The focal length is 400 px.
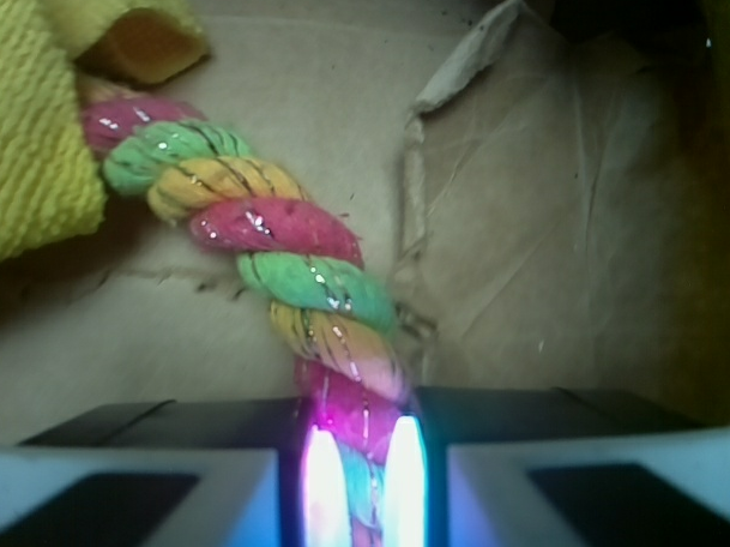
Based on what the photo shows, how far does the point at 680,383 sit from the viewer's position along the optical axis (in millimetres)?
95

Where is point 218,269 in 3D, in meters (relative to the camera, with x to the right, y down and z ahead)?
(-0.031, -0.001, 0.083)

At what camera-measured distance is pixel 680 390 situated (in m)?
0.095

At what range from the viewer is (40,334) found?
7.4 cm

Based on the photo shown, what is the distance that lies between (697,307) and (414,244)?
7.2cm

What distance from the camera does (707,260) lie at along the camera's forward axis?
0.302ft

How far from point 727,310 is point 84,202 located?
138 mm

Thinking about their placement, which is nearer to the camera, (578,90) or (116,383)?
(116,383)

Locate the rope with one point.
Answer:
[284,248]

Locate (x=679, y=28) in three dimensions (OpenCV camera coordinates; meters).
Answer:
(0.073, -0.057, 0.084)

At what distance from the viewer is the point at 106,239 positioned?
78mm

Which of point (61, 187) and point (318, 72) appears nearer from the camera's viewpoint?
point (61, 187)

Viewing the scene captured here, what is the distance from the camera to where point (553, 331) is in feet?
0.323

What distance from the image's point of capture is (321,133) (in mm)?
90

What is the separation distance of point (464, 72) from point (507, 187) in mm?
29

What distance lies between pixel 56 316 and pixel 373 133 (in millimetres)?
79

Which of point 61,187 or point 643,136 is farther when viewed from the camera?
point 643,136

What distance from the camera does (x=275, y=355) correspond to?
0.084m

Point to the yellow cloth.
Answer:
[31, 125]
